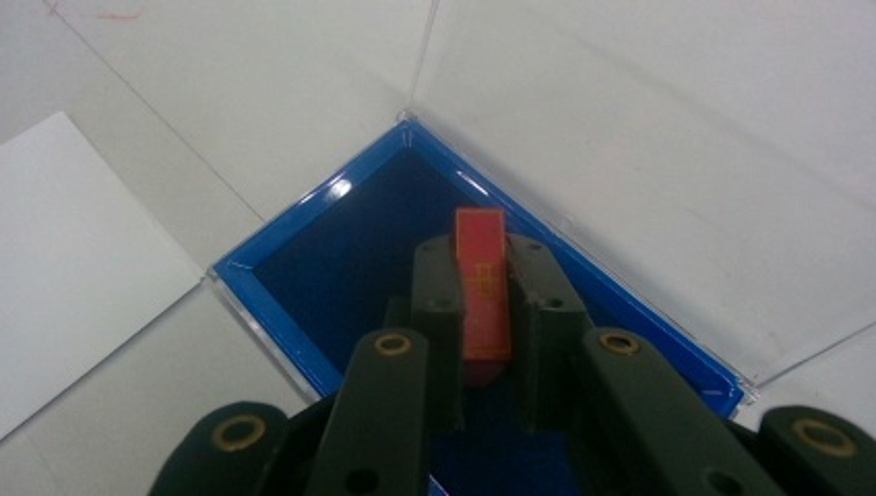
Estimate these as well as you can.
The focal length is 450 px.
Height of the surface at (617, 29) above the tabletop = 0.0 cm
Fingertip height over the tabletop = 3.5 cm
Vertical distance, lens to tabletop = 14.0 cm
